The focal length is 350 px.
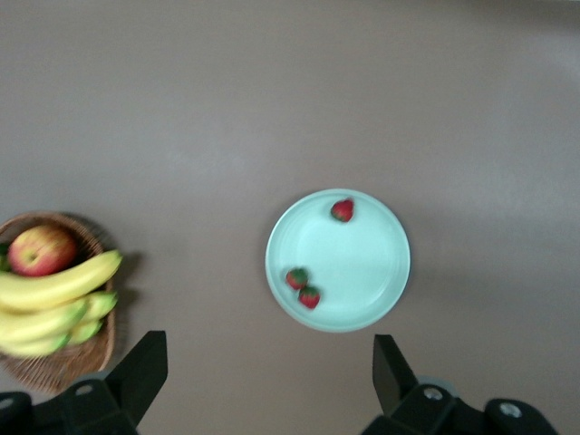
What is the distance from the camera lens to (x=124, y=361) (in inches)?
4.78

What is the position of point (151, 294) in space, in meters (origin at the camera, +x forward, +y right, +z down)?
(0.544, -0.219, 0.113)

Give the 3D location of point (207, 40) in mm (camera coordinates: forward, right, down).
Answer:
(500, -123, -259)

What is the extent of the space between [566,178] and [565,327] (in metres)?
0.212

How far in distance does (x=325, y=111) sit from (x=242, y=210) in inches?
7.31

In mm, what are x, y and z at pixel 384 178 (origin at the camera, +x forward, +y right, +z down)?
(498, 130, -61)

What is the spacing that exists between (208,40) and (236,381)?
513 millimetres

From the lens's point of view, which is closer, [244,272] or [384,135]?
[384,135]

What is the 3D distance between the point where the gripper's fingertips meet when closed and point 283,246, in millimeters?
345

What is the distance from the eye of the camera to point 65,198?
0.540 metres

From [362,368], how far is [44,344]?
0.450 meters

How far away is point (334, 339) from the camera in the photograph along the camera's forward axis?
52.6 cm

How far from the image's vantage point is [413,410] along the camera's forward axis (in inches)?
3.78

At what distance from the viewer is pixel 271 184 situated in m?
0.512

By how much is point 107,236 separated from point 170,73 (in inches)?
10.43

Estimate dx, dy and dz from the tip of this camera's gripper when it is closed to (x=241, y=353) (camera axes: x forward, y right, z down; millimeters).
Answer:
(376, -69, 142)

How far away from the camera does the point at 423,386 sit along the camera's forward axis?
0.110m

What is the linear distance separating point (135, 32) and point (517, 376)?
0.750m

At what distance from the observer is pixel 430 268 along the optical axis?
1.654 feet

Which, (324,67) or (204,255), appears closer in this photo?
(324,67)

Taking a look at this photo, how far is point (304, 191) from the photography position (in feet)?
1.670

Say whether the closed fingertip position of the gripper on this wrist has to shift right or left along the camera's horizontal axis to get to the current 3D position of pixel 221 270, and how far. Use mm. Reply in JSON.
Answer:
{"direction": "left", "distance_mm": 97}

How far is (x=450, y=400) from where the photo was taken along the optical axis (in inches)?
4.00

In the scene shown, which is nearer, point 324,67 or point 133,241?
point 324,67

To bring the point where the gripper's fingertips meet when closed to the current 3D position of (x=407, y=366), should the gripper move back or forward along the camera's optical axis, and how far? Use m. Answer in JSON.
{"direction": "back", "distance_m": 0.042}
